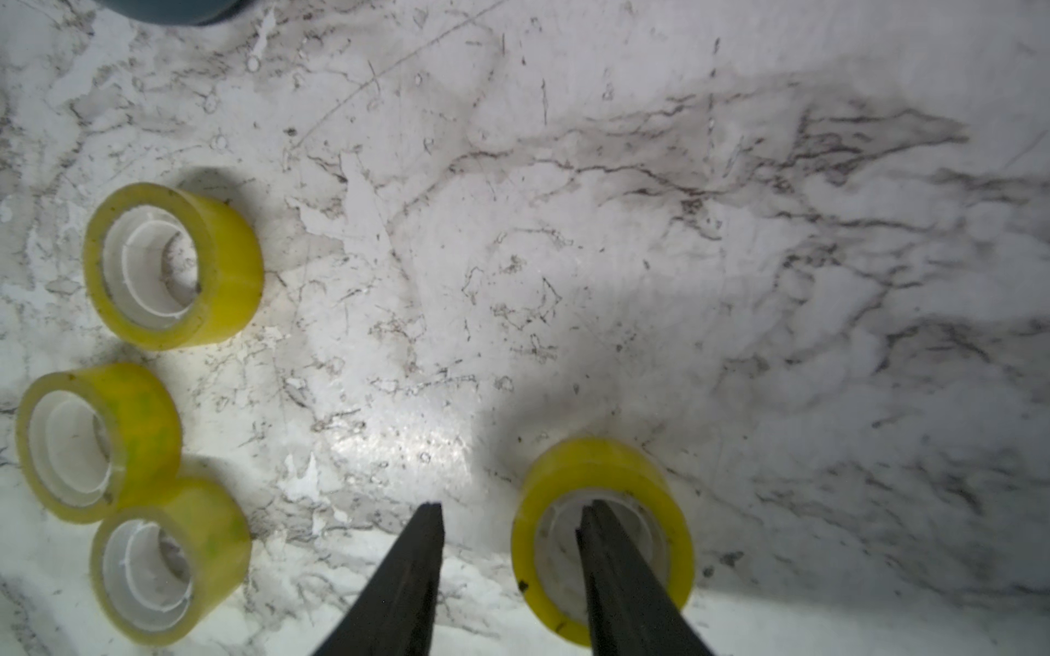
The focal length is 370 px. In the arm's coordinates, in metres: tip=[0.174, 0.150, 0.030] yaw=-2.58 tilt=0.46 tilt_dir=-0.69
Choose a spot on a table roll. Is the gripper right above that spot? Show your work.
Table roll: at (602, 460)
Going straight down, the gripper lands at: (515, 530)
Gap right in the picture ~ 0.021 m
Gap up in the picture ~ 0.017 m
Picture right, in the arm's axes = (cos(yaw), sin(yaw)) = (cos(-2.58), sin(-2.58)) = (-0.846, -0.533)
Picture up, in the arm's axes = (-sin(yaw), cos(yaw)) = (0.533, -0.846)
Move = gap right * picture right + gap up * picture up = 0.021 * (-0.846, -0.533) + 0.017 * (0.533, -0.846) = (-0.009, -0.026) m
Target = tip + move = (0.174, 0.150) + (-0.009, -0.026) = (0.165, 0.124) m
Length of the move = sqrt((-0.009)**2 + (-0.026)**2) = 0.028 m
Lined up (within 0.02 m)? 0.028 >= 0.02, so no
